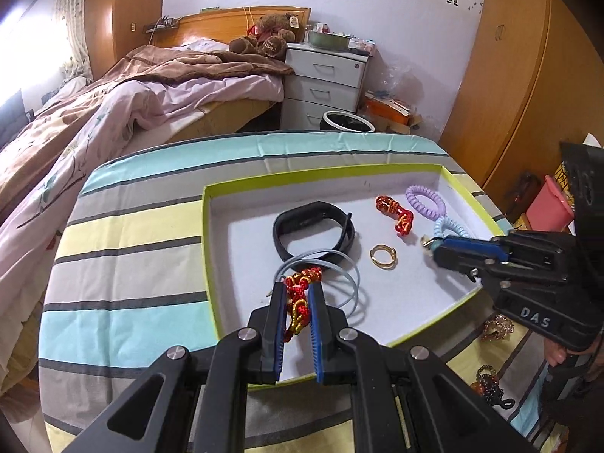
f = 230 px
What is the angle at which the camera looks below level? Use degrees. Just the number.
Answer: 49
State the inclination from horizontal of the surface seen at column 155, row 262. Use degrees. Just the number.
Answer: 0
